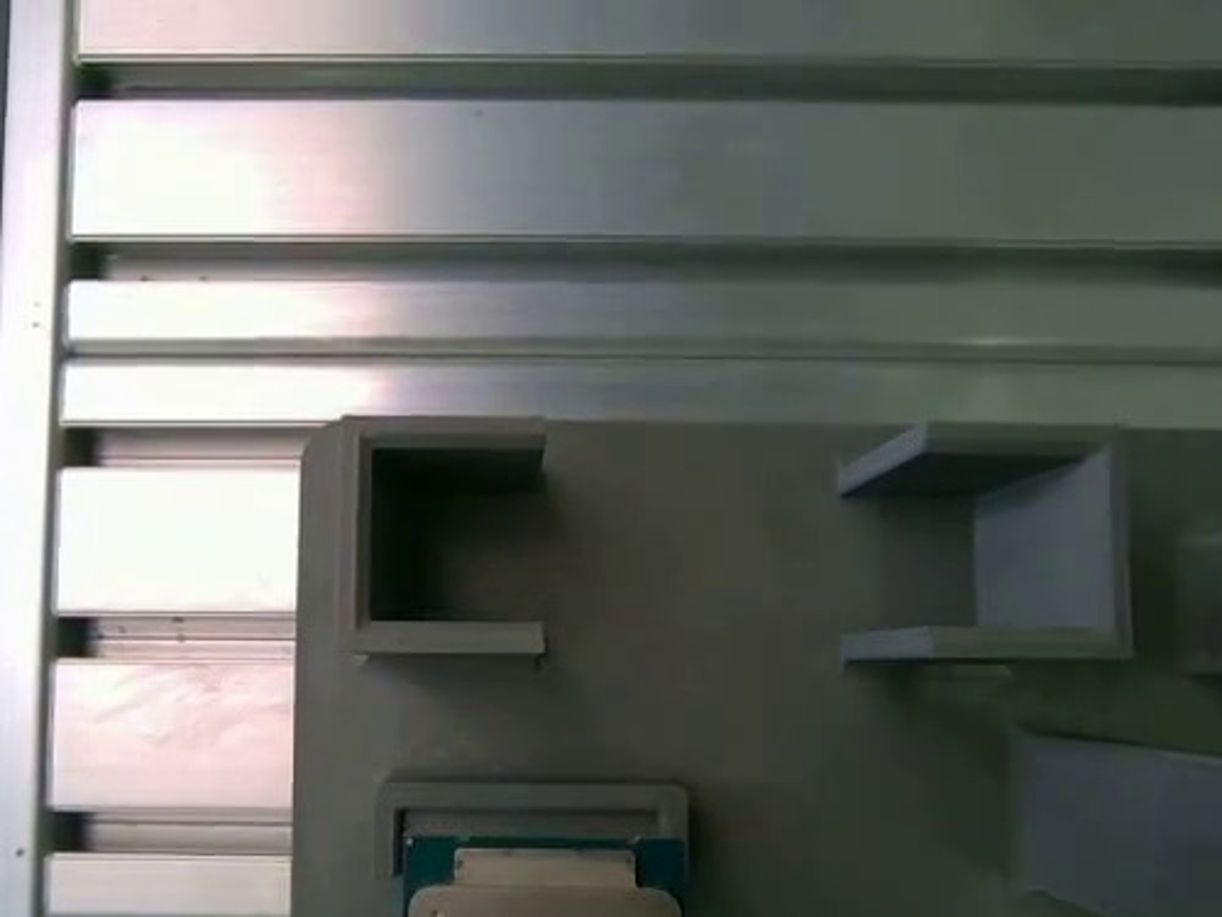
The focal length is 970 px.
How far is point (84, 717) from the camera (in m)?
0.199
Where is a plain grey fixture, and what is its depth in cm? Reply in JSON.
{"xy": [1039, 490], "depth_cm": 16.9}
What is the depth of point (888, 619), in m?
0.192
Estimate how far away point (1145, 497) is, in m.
0.193
